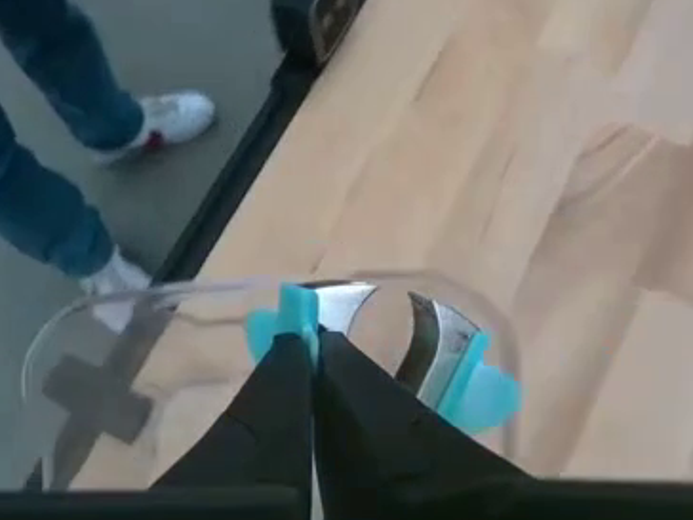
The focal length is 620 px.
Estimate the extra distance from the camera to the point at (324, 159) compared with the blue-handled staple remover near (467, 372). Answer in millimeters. 219 mm.
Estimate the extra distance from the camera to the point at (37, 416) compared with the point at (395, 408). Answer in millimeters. 227 mm.
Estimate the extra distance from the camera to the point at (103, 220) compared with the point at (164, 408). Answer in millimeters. 963 mm.
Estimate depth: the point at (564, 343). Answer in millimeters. 309 mm.
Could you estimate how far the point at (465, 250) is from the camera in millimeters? 328 mm.
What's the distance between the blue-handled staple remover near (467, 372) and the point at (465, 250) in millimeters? 200 mm.
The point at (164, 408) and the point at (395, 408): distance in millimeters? 254 mm.
